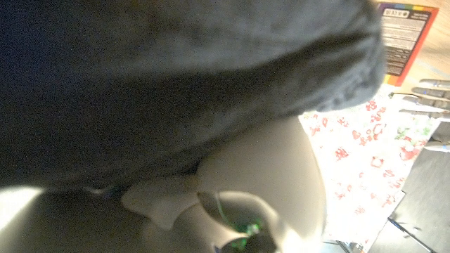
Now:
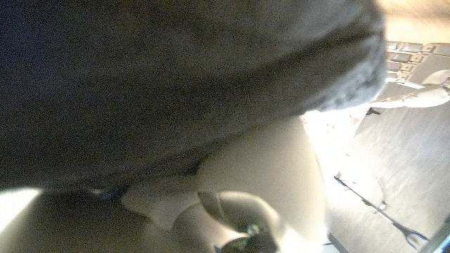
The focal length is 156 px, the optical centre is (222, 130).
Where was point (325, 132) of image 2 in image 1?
[371, 166]
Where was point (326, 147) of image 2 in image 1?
[374, 183]
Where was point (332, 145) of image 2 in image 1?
[381, 181]
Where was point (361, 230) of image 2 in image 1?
out of view
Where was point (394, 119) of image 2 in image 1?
out of view
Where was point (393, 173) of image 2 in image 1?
out of view
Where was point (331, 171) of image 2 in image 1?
[383, 211]
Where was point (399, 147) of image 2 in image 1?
out of view
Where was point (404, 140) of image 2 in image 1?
out of view
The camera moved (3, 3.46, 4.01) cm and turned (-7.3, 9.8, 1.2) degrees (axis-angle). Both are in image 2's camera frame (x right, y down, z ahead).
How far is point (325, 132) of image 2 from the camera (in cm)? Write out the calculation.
Same point in image 1: (371, 166)
Lens distortion: small
With the camera's turn undone = (371, 166) rotated by (7.3, -9.8, -1.2) degrees = (325, 140)
Shift in y = 140 − 132 = 8 px, too small to triangulate
Depth by eye ≈ 93.7 cm
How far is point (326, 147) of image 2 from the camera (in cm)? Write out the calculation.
Same point in image 1: (374, 183)
Lens distortion: small
With the camera's turn undone = (374, 183) rotated by (7.3, -9.8, -1.2) degrees = (326, 154)
Shift in y = 154 − 147 = 7 px, too small to triangulate
Depth by eye ≈ 97.4 cm
